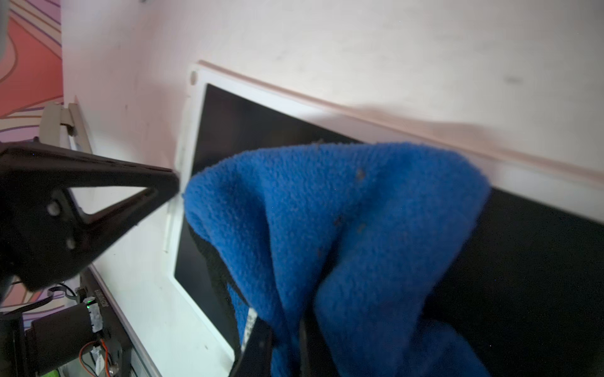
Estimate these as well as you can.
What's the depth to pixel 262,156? 7.8 cm
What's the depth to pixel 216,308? 14.8 cm
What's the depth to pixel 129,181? 13.8 cm
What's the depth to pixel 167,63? 17.1 cm
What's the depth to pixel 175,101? 16.7 cm
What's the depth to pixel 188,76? 15.2 cm
